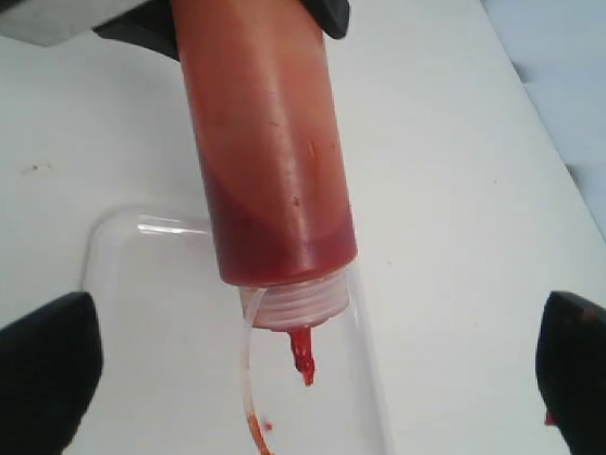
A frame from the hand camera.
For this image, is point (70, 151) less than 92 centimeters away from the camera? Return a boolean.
true

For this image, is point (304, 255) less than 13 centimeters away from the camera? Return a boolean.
false

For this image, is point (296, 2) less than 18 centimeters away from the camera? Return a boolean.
false

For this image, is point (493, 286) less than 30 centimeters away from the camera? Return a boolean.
false

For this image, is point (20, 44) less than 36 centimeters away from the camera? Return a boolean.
false

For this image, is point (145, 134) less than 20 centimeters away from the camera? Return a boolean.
false

